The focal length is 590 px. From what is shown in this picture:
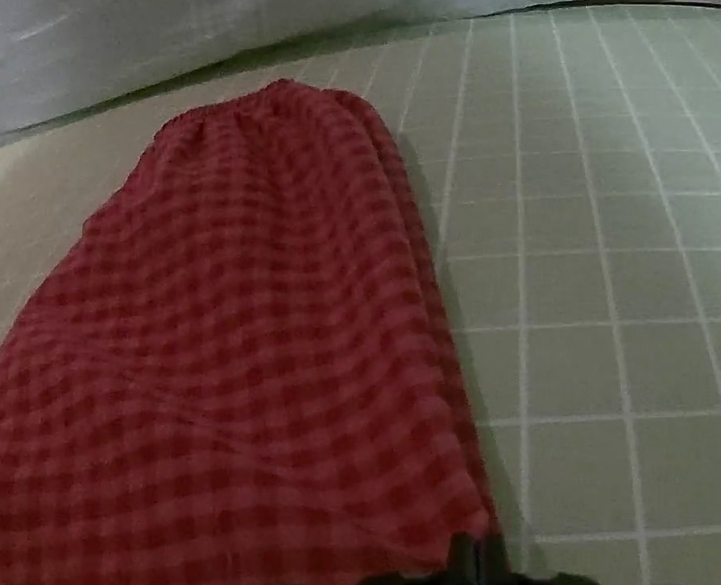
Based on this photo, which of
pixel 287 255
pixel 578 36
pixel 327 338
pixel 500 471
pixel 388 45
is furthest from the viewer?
pixel 388 45

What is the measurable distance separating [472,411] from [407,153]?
20.0cm

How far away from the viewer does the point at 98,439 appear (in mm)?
227

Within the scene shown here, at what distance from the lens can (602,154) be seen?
31.6 centimetres

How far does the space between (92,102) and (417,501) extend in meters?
0.666

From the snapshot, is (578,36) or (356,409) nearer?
(356,409)

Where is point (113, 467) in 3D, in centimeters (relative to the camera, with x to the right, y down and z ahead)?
(-10.0, 6.4, 21.6)

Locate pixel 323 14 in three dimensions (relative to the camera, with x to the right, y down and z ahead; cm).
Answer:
(-4.6, -27.2, 54.2)

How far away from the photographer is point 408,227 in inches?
11.35

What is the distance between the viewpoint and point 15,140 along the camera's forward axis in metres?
0.746

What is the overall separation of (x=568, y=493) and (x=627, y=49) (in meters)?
0.393

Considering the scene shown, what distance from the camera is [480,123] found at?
37.4 centimetres

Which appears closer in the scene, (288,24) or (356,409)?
(356,409)

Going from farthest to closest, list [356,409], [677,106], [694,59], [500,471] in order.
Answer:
[694,59]
[677,106]
[356,409]
[500,471]

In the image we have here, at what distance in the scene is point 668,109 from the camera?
13.54 inches

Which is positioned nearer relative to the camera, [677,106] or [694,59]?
[677,106]

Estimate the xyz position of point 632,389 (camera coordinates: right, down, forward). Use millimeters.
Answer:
(99, 34, 201)

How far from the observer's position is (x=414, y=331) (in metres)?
0.230

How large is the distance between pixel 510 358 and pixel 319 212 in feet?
0.456

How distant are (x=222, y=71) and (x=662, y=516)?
603 mm

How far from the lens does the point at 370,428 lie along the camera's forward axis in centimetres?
21.0

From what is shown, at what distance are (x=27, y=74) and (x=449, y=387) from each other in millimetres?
689

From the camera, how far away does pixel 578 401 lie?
0.204 metres
